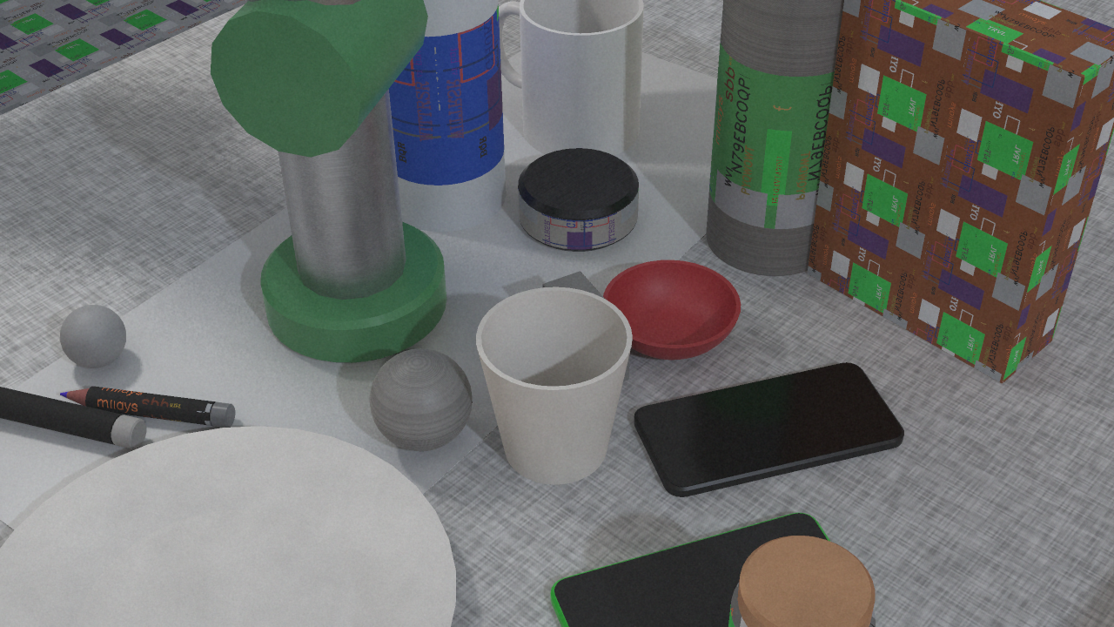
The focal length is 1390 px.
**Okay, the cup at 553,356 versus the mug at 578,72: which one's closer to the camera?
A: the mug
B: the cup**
B

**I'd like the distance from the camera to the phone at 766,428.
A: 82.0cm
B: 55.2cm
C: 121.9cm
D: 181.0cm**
A

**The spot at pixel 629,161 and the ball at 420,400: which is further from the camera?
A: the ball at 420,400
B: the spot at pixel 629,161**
B

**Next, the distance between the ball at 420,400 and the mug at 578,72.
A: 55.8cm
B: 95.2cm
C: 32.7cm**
C

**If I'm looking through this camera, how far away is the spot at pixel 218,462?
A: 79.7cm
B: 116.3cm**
A

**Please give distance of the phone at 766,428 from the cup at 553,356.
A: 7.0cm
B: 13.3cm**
B

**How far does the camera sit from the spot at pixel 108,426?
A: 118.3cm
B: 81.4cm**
B

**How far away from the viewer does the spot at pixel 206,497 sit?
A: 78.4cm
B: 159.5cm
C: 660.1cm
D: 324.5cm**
A

